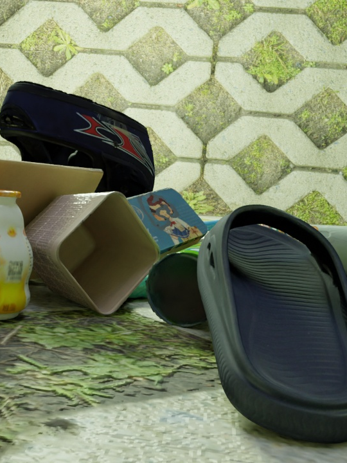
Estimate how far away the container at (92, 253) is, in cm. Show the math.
Endpoints: (46, 206), (132, 292)
Actual size ≈ 12.1 cm
Size in pixels = √((132 − 46)² + (292 − 206)²) = 122 px
Focal length ≈ 590 px
Distance = focal length × actual size / size in pixels = 590 × 12.1 / 122 = 58.5 cm
